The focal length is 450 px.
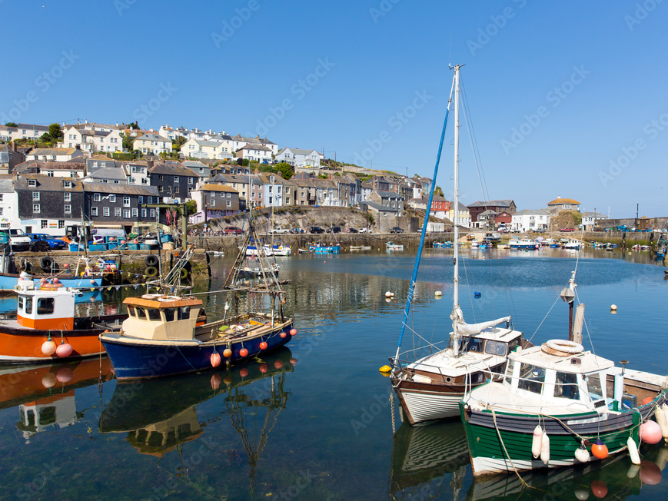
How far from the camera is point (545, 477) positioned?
36.8ft

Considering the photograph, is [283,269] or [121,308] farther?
[283,269]

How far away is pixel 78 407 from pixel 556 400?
1541 cm

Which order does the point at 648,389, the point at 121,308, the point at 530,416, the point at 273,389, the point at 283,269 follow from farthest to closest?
the point at 283,269, the point at 121,308, the point at 273,389, the point at 648,389, the point at 530,416

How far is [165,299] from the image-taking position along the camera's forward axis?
722 inches

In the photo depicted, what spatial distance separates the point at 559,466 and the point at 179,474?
9.65 m

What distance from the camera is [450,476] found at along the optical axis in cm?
1169

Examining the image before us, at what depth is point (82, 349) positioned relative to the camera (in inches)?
804

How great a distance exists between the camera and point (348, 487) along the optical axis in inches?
430

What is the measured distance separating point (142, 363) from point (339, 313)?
16.5m

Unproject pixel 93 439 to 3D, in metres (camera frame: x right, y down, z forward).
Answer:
(-7.21, 5.66, 13.50)

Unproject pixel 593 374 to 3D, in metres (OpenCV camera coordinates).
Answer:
(6.71, 3.22, 11.66)

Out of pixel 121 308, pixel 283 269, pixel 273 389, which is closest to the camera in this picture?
pixel 273 389

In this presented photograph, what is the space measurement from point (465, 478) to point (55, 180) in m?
72.7

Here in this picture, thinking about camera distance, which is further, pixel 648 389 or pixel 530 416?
pixel 648 389

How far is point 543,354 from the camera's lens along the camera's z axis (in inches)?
482

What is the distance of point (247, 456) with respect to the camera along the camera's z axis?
12.5 meters

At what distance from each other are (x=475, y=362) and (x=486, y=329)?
3155 mm

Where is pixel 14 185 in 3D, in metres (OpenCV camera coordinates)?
(-43.49, -8.81, 61.29)

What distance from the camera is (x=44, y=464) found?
1193 cm

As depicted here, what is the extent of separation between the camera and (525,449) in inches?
431

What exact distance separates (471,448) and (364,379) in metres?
7.37

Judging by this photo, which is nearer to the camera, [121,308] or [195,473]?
[195,473]
